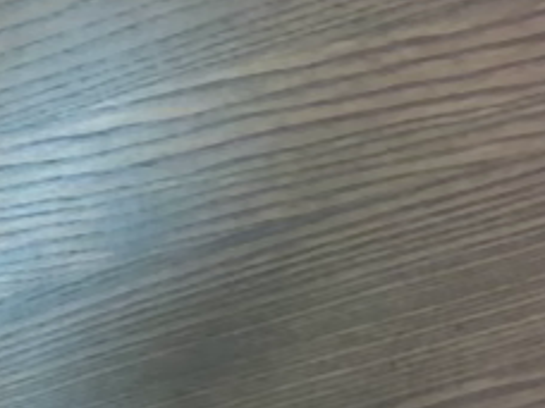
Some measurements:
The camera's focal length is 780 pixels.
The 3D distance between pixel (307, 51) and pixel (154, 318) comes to 13.9 centimetres.
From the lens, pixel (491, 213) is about 38.0 centimetres away.
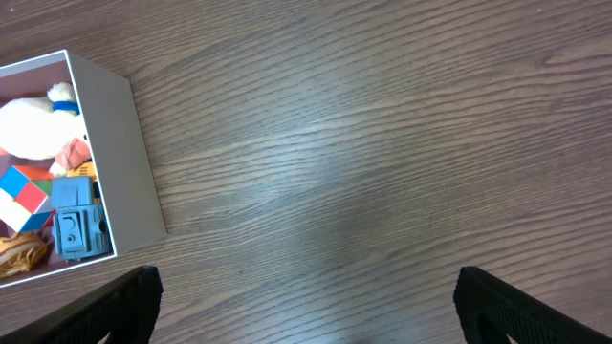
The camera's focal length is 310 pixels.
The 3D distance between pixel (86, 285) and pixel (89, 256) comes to 8.7 centimetres.
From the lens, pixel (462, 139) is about 34.5 centimetres away.
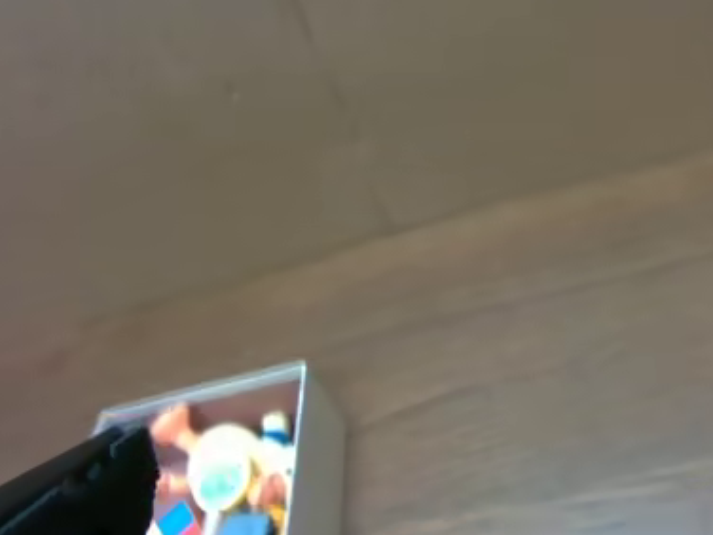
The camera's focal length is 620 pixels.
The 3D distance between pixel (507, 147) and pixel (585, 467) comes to 36.0 centimetres.
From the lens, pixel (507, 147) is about 67.4 centimetres away.
